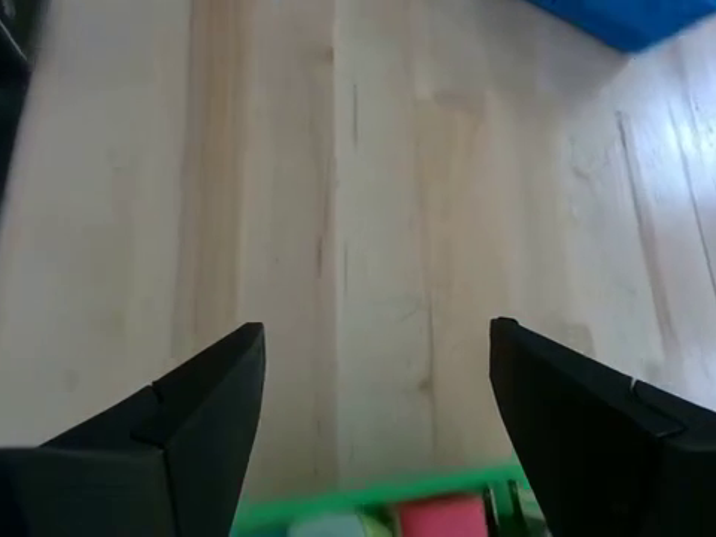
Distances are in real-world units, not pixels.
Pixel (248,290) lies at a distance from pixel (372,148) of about 97 millimeters.
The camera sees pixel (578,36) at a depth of 313 millimeters.
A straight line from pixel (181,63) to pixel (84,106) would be 50 millimeters long.
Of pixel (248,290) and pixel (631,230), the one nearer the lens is pixel (248,290).
